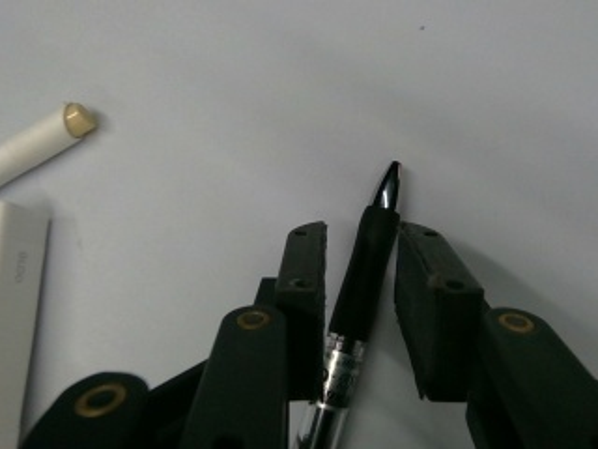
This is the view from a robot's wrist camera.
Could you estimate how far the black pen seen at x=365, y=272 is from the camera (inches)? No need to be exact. Around 5 inches.
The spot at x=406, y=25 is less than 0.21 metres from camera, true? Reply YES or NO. YES.
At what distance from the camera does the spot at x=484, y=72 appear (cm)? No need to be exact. Roughly 13 centimetres.
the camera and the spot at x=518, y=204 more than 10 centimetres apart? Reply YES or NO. YES.
